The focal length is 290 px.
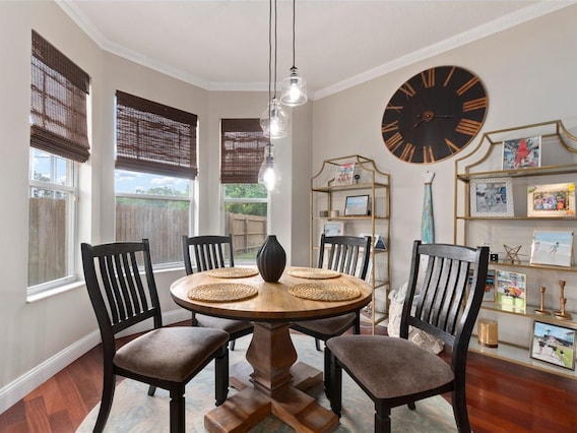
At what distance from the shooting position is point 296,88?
183 cm

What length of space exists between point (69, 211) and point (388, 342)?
8.60ft

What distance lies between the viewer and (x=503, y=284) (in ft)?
7.70

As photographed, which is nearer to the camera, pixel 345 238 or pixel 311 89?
pixel 345 238

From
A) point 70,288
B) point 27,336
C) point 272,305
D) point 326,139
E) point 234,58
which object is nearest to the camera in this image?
point 272,305

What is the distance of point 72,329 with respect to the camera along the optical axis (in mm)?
2257

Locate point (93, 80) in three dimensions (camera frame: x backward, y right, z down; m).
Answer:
(-2.52, -1.74, -1.21)

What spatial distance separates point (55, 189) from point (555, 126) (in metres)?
3.87

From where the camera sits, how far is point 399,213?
10.2ft

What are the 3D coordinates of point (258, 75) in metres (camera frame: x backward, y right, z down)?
(-3.31, -0.35, -1.59)

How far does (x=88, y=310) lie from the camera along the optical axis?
246 cm

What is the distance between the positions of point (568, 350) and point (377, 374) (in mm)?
1720

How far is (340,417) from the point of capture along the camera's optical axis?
1.69 metres

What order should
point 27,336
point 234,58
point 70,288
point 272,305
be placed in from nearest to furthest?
1. point 272,305
2. point 27,336
3. point 70,288
4. point 234,58

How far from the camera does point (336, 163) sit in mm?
3616

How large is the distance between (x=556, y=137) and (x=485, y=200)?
0.63m

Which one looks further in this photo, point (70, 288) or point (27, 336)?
point (70, 288)

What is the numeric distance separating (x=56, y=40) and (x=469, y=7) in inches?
123

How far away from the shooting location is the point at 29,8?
6.00 ft

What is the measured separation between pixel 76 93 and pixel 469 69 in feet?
11.1

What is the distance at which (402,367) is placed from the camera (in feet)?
4.26

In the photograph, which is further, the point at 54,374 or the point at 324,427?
the point at 54,374

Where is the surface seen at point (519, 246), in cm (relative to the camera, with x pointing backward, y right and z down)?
(-240, 181, 24)
